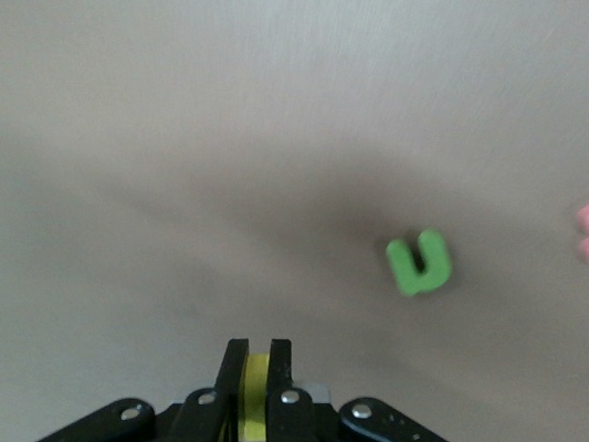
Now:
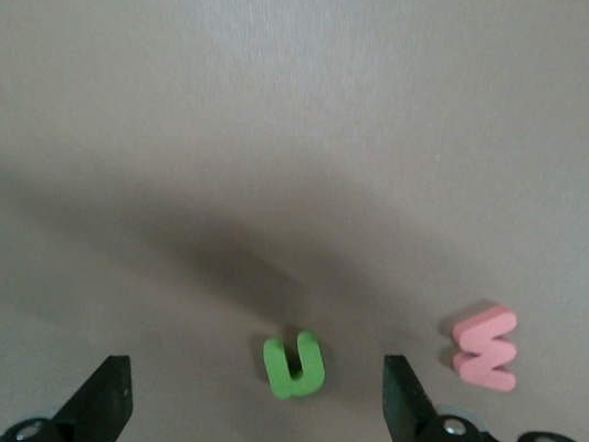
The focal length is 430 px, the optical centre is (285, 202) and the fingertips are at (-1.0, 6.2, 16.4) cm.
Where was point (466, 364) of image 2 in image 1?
out of view
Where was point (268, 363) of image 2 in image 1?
[393, 264]
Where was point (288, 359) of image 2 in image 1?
[414, 257]
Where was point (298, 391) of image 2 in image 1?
[427, 286]
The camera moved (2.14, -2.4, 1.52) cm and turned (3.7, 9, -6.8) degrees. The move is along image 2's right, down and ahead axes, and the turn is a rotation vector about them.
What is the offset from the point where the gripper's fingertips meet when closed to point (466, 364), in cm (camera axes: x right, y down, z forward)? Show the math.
Match in image 1: out of view, so can't triangulate
Estimated depth: about 17.6 cm
Right of the camera = (x - centre x) * depth / focal length = (466 - 285) * 17.6 / 430 = 7.4 cm
Down from the camera = (y - centre y) * depth / focal length = (364 - 202) * 17.6 / 430 = 6.6 cm
From the fingertips = (right, down, depth) - fingertips = (7.4, 6.6, 17.6) - (-1.0, 6.2, 16.4) = (8.4, 0.4, 1.2) cm
Would closing now pinch that exact spot? no
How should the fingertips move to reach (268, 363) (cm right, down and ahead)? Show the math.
Match in image 1: (393, 264)
Lens distortion: small
Without the rotation = (393, 264) rotated by (-3.7, -9, 6.8) degrees = (315, 299)
Parallax in y = 299 - 363 = -64 px
Pixels from centre = 299 - 202 = 97 px
Depth = (focal length * move down - pixels from centre * move ahead) / parallax = (430 * (-2.4) - 97 * 1.52) / (-64) = (-1032 - 147.44) / (-64) = -1179.44 / (-64) = 18.4 cm
Right of the camera = (x - centre x) * depth / focal length = (268 - 285) * 18.4 / 430 = -0.7 cm
Down from the camera = (y - centre y) * depth / focal length = (363 - 202) * 18.4 / 430 = 6.9 cm
From the fingertips = (right, down, depth) - fingertips = (-0.7, 6.9, 18.4) - (-1.0, 6.2, 16.4) = (0.3, 0.7, 2.0) cm
Would closing now pinch that exact spot? no
